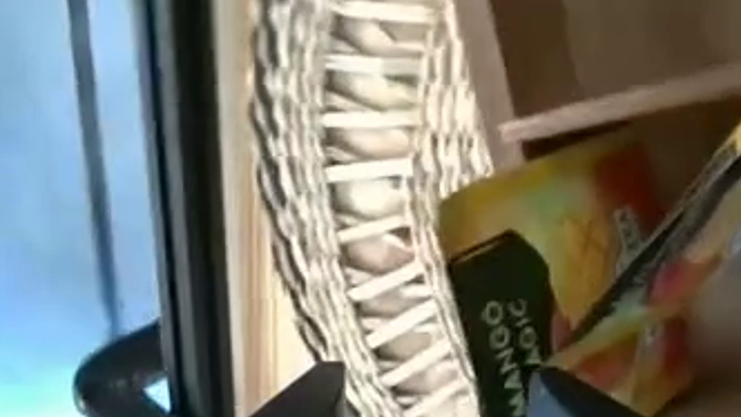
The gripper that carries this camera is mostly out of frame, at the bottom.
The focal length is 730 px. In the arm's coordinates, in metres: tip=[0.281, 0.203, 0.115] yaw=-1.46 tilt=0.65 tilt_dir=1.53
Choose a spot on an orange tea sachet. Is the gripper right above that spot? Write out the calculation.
Orange tea sachet: at (646, 253)
Spot straight below the gripper: (526, 356)
Error right in the image ≈ 0.015 m
Error up in the image ≈ 0.018 m
Image right, in the arm's axes = (cos(yaw), sin(yaw)) = (cos(-1.46), sin(-1.46)) = (0.111, -0.994)
Image up, in the arm's axes = (-sin(yaw), cos(yaw)) = (0.994, 0.111)
Move = error right × image right + error up × image up = 0.015 × (0.111, -0.994) + 0.018 × (0.994, 0.111) = (0.020, -0.013) m
New position = tip + move = (0.281, 0.203) + (0.020, -0.013) = (0.301, 0.190) m
Distance to move = √(0.020² + (-0.013)²) = 0.024 m
Lined up (within 0.02 m)? 0.024 ≥ 0.02, so no
